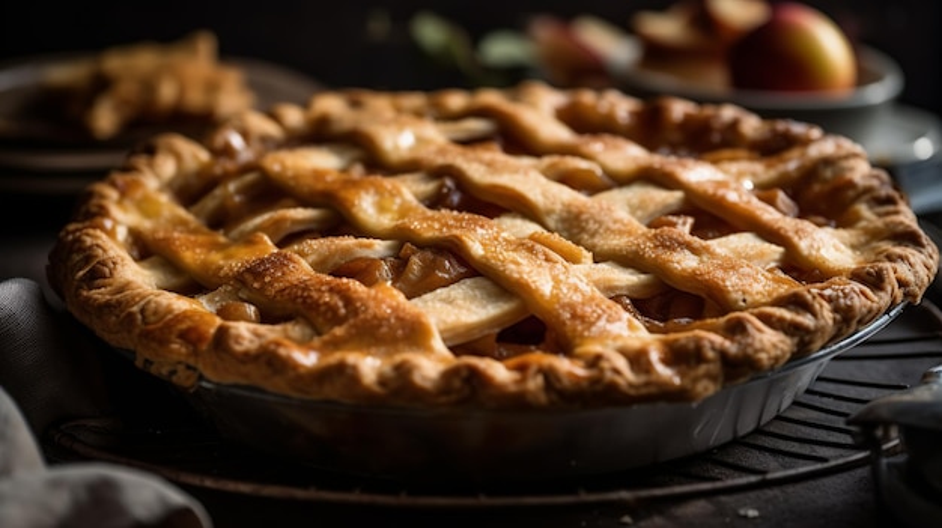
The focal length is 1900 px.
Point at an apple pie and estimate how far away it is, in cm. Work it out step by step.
Position in the image: (488, 250)
Edge pixels: (54, 256), (927, 238)
Span in pixels = √((927 − 54)² + (256 − 238)²) = 873 px
Real span ≈ 24.5 cm
Depth = focal length × real span ÷ span in pixels = 1900 × 24.5 ÷ 873 = 53.3 cm
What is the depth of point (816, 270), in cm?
53.1
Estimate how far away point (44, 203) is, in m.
0.702
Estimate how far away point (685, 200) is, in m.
0.560
